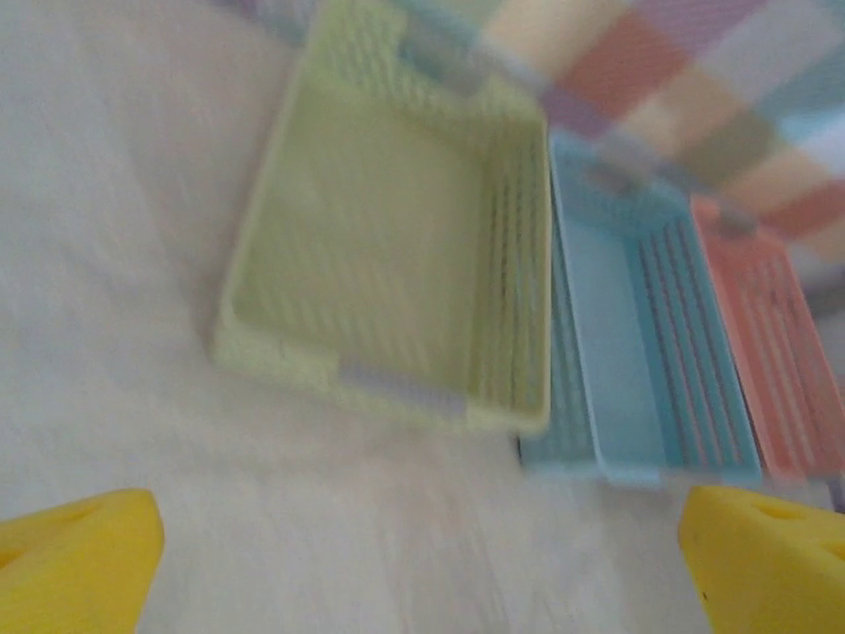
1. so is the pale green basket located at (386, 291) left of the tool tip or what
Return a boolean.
True
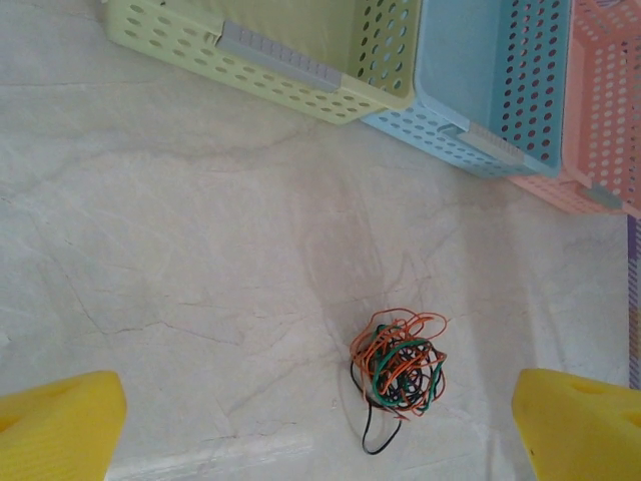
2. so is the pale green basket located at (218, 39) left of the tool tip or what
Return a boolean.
True
